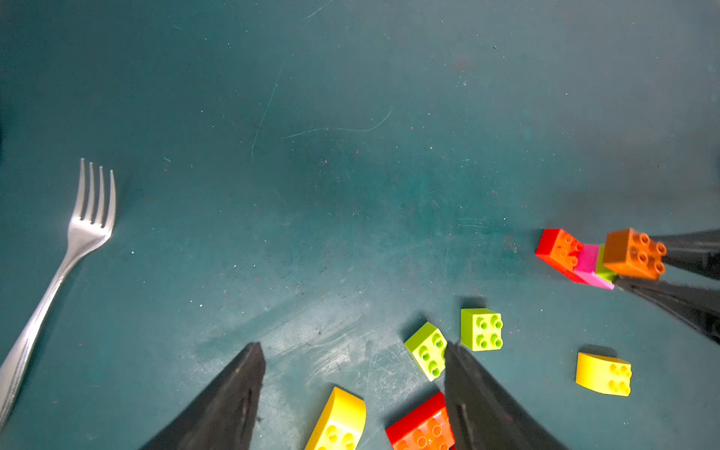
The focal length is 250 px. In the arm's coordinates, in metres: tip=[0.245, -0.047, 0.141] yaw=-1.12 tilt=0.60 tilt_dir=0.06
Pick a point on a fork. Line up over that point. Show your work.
Fork: at (88, 233)
Spot straight below the gripper: (320, 292)
Gap right in the picture ≈ -0.170 m
Gap up in the picture ≈ 0.049 m
Picture right, in the arm's axes = (cos(yaw), sin(yaw)) = (cos(-1.12), sin(-1.12)) = (0.436, -0.900)
Picture up, in the arm's axes = (-sin(yaw), cos(yaw)) = (0.900, 0.436)
Move = gap right × picture right + gap up × picture up = -0.170 × (0.436, -0.900) + 0.049 × (0.900, 0.436) = (-0.030, 0.174) m
New position = tip + move = (0.245, -0.047) + (-0.030, 0.174) = (0.215, 0.127) m
Distance to move = √((-0.030)² + 0.174²) = 0.177 m
Lined up before moving (within 0.02 m)? 0.177 ≥ 0.02, so no
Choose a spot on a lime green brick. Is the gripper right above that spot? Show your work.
Lime green brick: at (426, 344)
Spot straight below the gripper: (320, 292)
Gap right in the picture ≈ 0.093 m
Gap up in the picture ≈ -0.045 m
Picture right, in the arm's axes = (cos(yaw), sin(yaw)) = (cos(-1.12), sin(-1.12)) = (0.436, -0.900)
Picture up, in the arm's axes = (-sin(yaw), cos(yaw)) = (0.900, 0.436)
Move = gap right × picture right + gap up × picture up = 0.093 × (0.436, -0.900) + (-0.045) × (0.900, 0.436) = (0.000, -0.103) m
New position = tip + move = (0.245, -0.047) + (0.000, -0.103) = (0.245, -0.150) m
Distance to move = √(0.000² + (-0.103)²) = 0.103 m
Lined up (within 0.02 m)? 0.103 ≥ 0.02, so no
